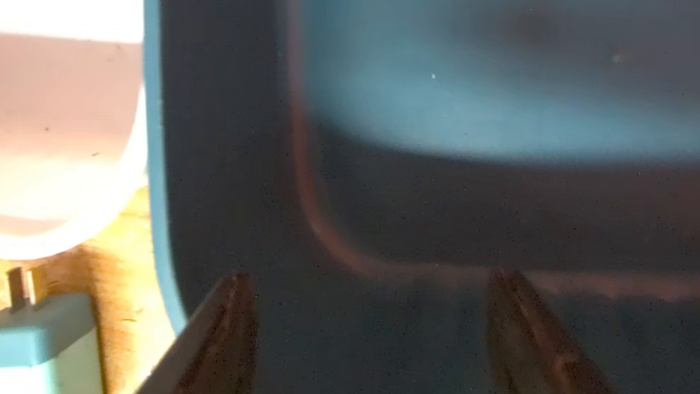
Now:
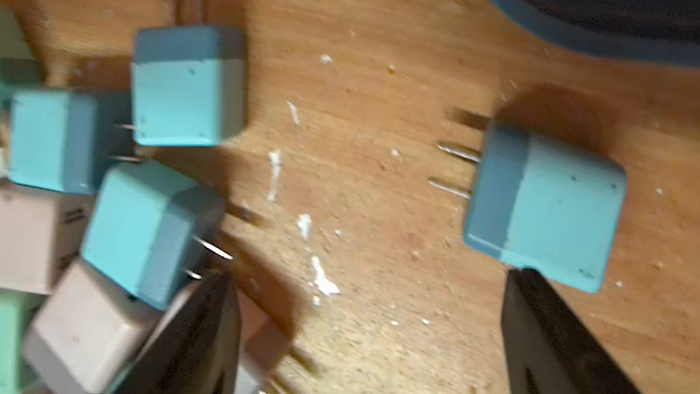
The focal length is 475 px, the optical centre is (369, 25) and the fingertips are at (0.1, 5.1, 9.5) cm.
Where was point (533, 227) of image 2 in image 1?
out of view
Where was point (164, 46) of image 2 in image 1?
out of view
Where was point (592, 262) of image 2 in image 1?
out of view
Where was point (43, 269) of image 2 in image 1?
out of view
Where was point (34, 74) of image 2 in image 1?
out of view
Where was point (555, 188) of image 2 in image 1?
out of view
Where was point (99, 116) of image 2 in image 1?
out of view
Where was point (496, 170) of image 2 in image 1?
out of view
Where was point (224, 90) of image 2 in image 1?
[61, 388]
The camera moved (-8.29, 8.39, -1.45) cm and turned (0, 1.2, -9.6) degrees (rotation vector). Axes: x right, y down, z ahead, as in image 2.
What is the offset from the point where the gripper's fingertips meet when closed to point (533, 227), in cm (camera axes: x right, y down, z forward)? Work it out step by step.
In image 1: out of view, so can't triangulate
Estimated depth ≈ 15.8 cm
Right of the camera ≈ 5.5 cm
Down from the camera ≈ 6.3 cm
Offset = (right, down, depth) - fingertips = (5.5, 6.3, 15.8) - (0.1, 5.1, 9.5) = (5.4, 1.2, 6.3) cm
If I closed now, would that point be between the fingertips? no
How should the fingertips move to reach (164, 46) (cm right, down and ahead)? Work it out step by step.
In image 1: out of view, so can't triangulate
Estimated depth ≈ 19.6 cm
Right of the camera = (x - centre x) * depth / focal length = (164 - 369) * 19.6 / 475 = -8.5 cm
Down from the camera = (y - centre y) * depth / focal length = (46 - 25) * 19.6 / 475 = 0.9 cm
Offset = (right, down, depth) - fingertips = (-8.5, 0.9, 19.6) - (0.1, 5.1, 9.5) = (-8.6, -4.2, 10.1) cm
If I closed now, would that point be between the fingertips? no
